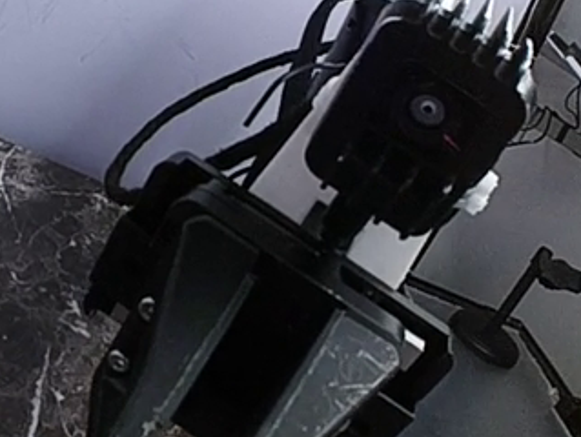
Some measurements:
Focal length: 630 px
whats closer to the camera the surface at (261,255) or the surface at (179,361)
The surface at (179,361).
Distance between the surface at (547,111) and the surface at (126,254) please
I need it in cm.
75.7 cm.
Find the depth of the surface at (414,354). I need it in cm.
17.5 cm.
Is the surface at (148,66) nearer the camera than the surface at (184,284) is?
Nope.
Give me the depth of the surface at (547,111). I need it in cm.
80.7 cm.
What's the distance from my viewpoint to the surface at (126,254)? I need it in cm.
18.5 cm.
